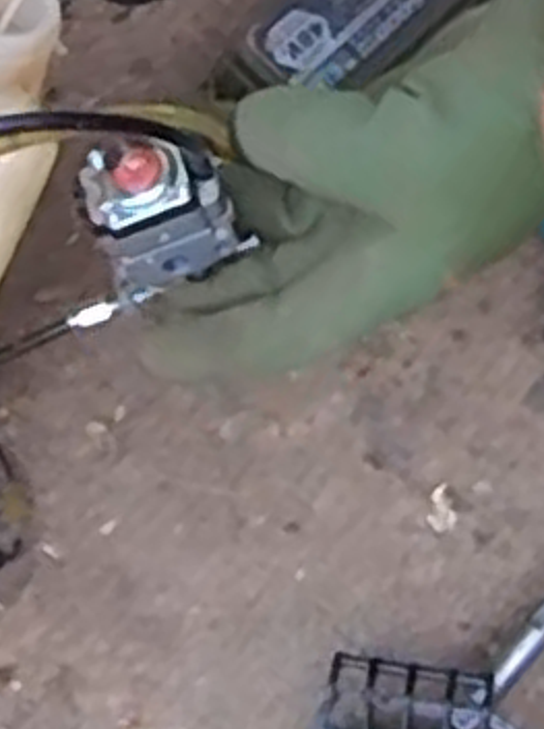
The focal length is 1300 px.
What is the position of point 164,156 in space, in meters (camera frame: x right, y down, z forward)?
(-0.031, -0.060, 0.379)

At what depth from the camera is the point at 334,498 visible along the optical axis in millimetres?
497

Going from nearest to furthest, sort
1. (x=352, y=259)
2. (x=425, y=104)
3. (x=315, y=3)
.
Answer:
(x=425, y=104), (x=352, y=259), (x=315, y=3)

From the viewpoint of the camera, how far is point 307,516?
494 mm

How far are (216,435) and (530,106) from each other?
8.20 inches

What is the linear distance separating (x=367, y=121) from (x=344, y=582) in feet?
0.670

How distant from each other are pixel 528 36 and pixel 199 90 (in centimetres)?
20.9

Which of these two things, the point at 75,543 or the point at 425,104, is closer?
the point at 425,104

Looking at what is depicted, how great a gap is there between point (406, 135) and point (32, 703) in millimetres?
263

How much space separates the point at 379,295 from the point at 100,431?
0.544 feet

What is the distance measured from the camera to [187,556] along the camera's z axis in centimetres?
49.4

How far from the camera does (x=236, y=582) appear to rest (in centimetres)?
48.9

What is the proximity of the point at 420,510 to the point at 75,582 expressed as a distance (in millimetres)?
134

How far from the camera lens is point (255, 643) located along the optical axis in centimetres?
48.3

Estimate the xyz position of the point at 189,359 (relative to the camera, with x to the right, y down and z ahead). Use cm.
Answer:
(-2.5, -0.1, 40.2)

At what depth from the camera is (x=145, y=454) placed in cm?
50.3

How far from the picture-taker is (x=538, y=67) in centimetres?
34.5

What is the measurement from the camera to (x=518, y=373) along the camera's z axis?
0.508m

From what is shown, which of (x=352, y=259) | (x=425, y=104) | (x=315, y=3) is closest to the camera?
(x=425, y=104)

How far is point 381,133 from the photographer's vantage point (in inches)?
13.38

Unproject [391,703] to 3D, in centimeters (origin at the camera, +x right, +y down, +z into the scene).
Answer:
(4.1, 11.6, 44.3)

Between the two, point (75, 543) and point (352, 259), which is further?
point (75, 543)
